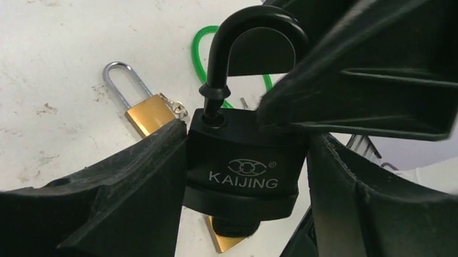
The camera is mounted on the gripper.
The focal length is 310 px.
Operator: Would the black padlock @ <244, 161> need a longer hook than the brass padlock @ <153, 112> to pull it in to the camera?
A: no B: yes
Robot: A
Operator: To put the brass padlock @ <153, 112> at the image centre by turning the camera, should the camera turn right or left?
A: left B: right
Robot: A
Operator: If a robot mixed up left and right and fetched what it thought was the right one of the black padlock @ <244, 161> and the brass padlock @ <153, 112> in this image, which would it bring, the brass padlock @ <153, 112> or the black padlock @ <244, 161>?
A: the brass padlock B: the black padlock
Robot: A
